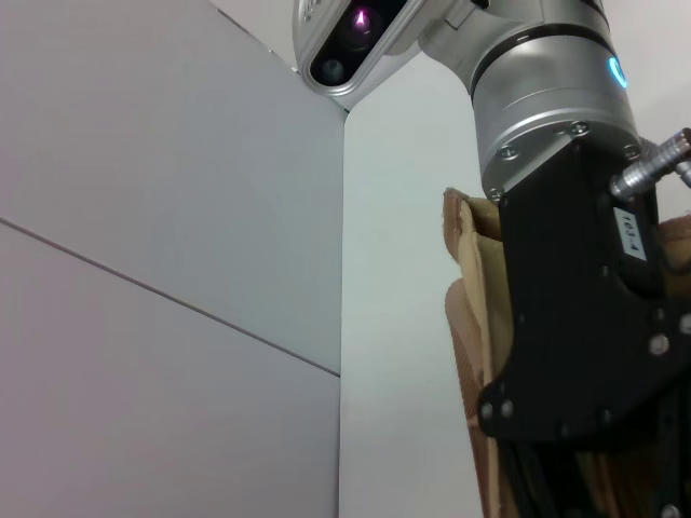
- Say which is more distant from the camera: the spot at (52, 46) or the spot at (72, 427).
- the spot at (52, 46)
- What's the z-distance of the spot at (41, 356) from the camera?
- 43.8 cm
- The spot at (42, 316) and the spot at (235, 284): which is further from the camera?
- the spot at (235, 284)
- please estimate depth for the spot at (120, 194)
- 54.2 cm
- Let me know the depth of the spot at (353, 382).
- 62.6 cm
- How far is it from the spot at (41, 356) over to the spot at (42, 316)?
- 2.9 cm
